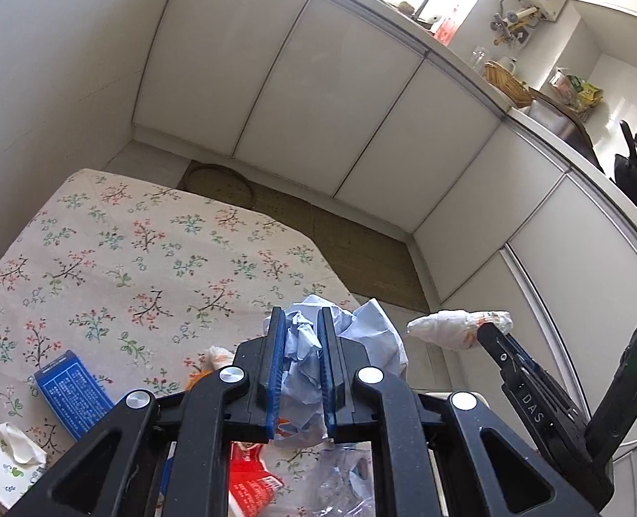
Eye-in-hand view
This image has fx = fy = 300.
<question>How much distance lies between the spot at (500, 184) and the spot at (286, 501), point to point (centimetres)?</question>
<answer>104.4 centimetres</answer>
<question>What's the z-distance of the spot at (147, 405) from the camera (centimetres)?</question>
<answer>6.1 centimetres</answer>
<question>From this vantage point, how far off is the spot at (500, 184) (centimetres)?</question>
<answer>88.3 centimetres</answer>
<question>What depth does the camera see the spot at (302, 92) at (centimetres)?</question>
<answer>83.9 centimetres</answer>
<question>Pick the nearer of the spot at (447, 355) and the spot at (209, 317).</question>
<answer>The spot at (209, 317)</answer>
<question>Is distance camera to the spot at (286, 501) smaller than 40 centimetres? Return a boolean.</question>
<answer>True</answer>
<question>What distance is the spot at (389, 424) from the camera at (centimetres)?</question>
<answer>6.2 centimetres</answer>
